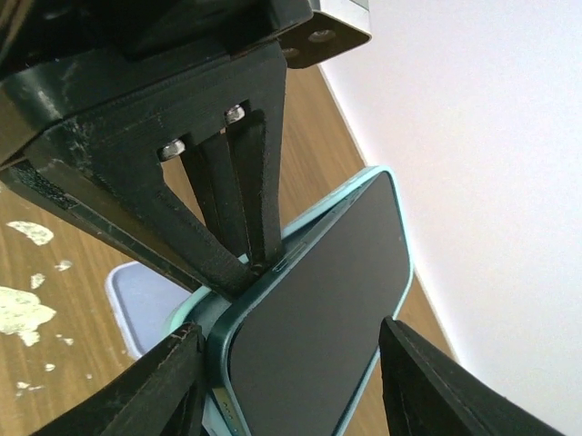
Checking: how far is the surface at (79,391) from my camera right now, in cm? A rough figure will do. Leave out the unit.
23

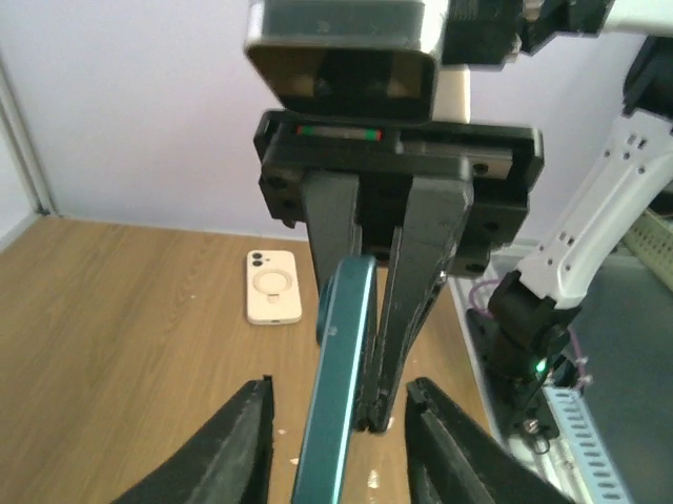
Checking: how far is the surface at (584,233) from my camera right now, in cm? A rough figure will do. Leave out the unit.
40

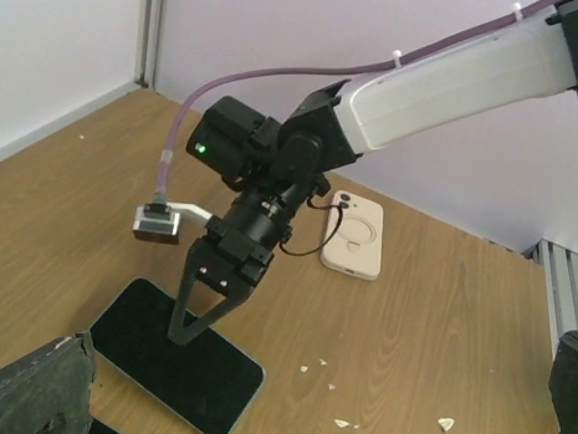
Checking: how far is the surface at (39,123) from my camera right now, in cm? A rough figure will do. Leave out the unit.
68

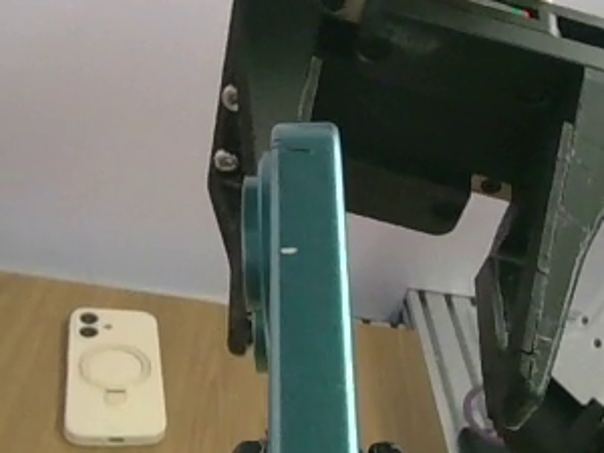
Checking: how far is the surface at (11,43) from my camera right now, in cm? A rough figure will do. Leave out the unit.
70

